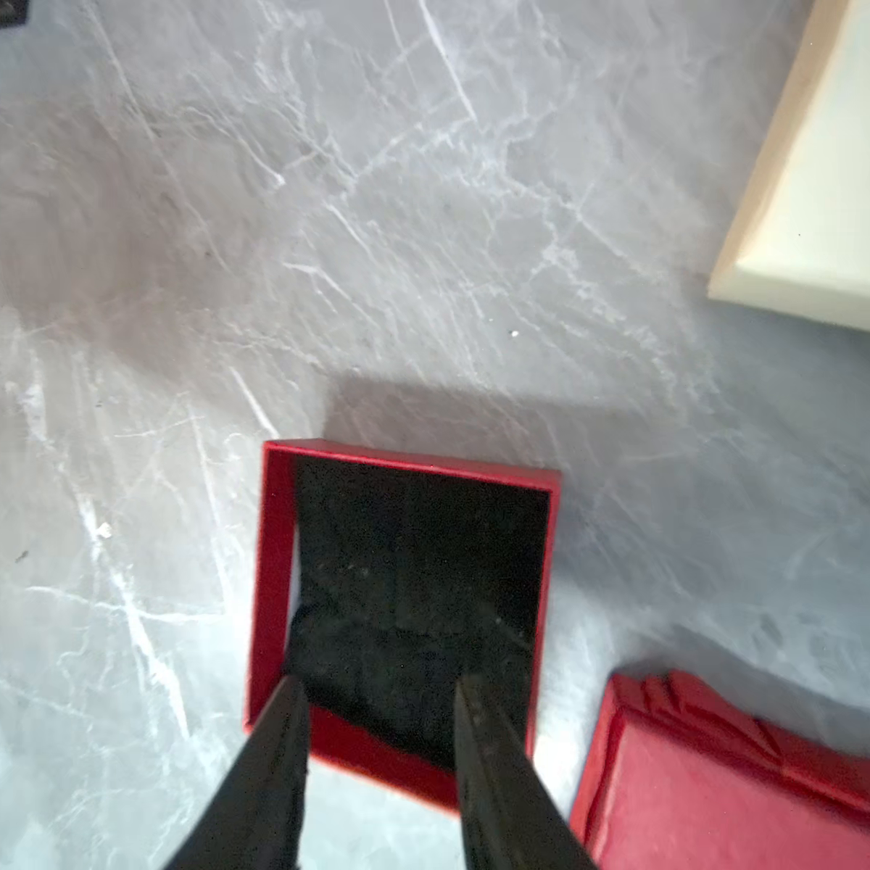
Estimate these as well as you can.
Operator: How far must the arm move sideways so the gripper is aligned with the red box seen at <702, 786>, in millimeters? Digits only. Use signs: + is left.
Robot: -73
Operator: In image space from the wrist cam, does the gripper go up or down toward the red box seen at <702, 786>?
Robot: down
